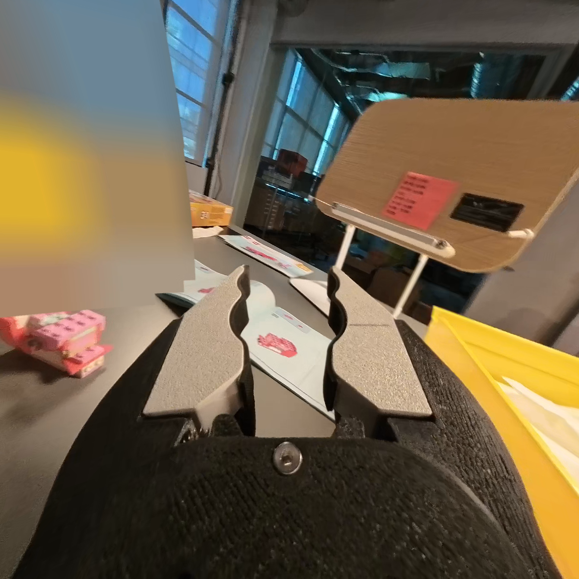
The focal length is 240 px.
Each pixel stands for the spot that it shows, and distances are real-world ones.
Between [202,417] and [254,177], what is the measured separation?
13.384ft

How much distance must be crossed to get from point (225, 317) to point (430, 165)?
1.415 feet

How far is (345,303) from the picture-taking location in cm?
10.2

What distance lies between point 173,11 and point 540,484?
4.034 metres

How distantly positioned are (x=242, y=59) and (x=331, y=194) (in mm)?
3908

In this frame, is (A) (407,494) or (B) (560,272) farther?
(B) (560,272)

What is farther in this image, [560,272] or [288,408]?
[560,272]

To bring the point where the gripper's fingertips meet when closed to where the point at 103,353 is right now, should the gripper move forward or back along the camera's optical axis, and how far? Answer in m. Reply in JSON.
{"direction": "forward", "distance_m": 0.025}

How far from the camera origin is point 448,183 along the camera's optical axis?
0.362 metres

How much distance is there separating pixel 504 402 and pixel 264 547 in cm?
15.7

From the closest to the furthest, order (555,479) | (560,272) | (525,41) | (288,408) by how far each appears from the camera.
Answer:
(555,479) → (288,408) → (525,41) → (560,272)

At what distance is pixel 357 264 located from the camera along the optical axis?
306.6 cm

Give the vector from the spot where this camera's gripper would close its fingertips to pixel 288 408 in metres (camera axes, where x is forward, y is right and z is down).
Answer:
(0.055, -0.001, 0.115)

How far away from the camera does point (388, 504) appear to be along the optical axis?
44 millimetres

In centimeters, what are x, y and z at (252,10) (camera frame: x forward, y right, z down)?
(296.3, -45.1, -340.1)

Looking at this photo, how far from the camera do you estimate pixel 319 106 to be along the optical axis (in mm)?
4737

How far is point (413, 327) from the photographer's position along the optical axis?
505mm

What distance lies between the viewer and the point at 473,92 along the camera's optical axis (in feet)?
10.659

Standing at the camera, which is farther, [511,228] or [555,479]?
[511,228]

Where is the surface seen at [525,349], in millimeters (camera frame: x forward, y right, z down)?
(257, 249, 63)

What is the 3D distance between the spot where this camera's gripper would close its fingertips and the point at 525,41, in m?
3.114

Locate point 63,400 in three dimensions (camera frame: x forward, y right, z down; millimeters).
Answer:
(154, -143, 71)

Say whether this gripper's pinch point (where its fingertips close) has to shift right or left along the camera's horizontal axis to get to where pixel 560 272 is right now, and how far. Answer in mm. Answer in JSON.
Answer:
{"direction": "right", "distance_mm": 3238}

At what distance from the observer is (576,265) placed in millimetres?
2829

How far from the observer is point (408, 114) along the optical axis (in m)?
0.422

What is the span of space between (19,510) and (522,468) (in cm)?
22.9

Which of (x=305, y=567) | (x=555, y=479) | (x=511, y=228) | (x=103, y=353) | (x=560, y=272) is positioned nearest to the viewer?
(x=305, y=567)
